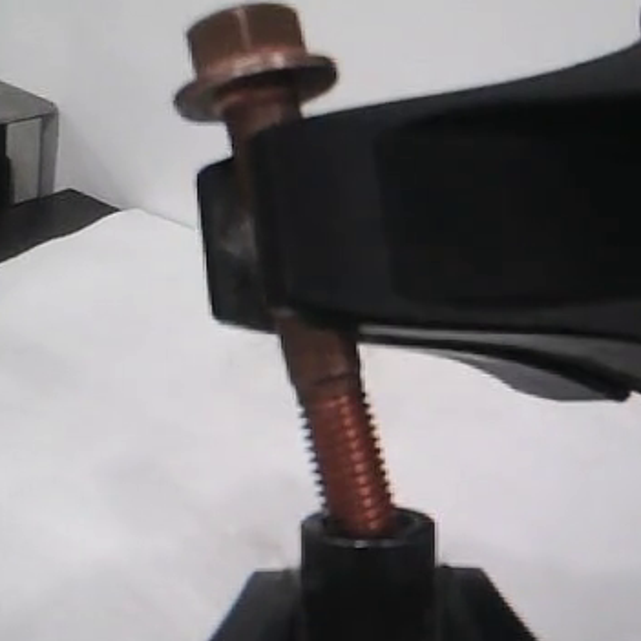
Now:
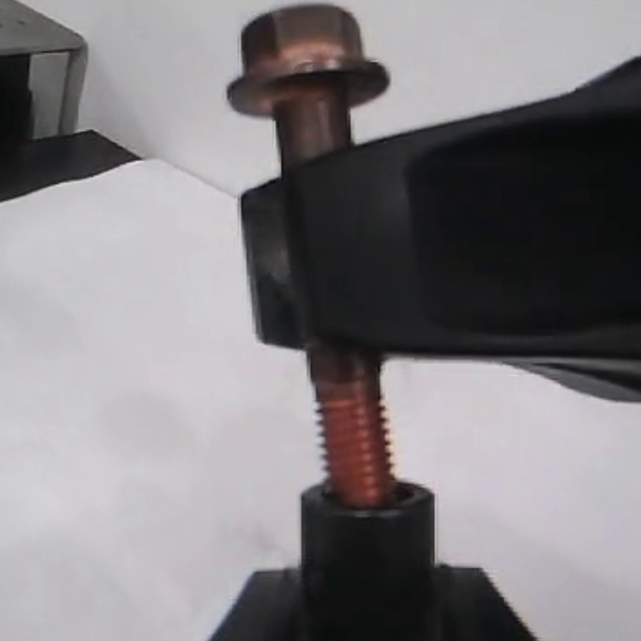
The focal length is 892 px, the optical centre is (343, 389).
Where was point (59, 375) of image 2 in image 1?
[67, 417]
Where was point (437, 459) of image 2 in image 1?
[424, 458]
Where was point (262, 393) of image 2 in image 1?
[255, 415]
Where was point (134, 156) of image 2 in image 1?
[112, 208]
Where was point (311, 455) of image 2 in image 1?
[307, 466]
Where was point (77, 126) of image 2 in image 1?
[55, 187]
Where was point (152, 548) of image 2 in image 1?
[171, 563]
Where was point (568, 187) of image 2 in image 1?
moved
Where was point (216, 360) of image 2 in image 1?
[210, 389]
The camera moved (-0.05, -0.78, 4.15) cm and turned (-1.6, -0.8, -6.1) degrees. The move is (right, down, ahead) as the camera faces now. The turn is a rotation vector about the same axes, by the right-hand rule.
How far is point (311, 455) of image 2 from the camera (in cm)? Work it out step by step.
In image 1: (307, 466)
Lens distortion: small
With the camera's turn undone = (307, 466) rotated by (1.6, 0.8, 6.1) degrees = (313, 437)
Shift in y = 437 - 455 = -18 px
Pixels from centre = 437 - 389 = 48 px
Depth = (focal length * move down - pixels from centre * move ahead) / shift = (892 * (-0.78) - 48 * 4.15) / (-18) = (-695.76 - 199.2) / (-18) = -894.96 / (-18) = 49.7 cm
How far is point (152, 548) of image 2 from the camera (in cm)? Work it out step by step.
In image 1: (171, 563)
Lens distortion: small
With the camera's turn undone = (171, 563) rotated by (1.6, 0.8, 6.1) degrees = (169, 518)
Shift in y = 518 - 548 = -30 px
Pixels from centre = 518 - 389 = 129 px
Depth = (focal length * move down - pixels from centre * move ahead) / shift = (892 * (-0.78) - 129 * 4.15) / (-30) = (-695.76 - 535.35) / (-30) = -1231.11 / (-30) = 41.0 cm
